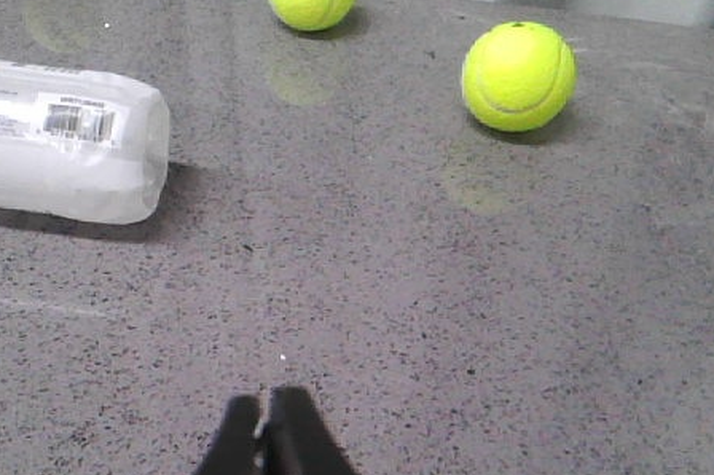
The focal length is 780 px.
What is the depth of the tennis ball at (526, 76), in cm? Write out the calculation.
Actual size ≈ 6.6 cm
Edges: (461, 76), (574, 76)
Size in pixels = 574 - 461 = 113 px
Distance from the camera = focal length * actual size / size in pixels = 780 * 6.6 / 113 = 45.6 cm
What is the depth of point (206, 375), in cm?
33.5
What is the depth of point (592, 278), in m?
0.398
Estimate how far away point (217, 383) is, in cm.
33.2
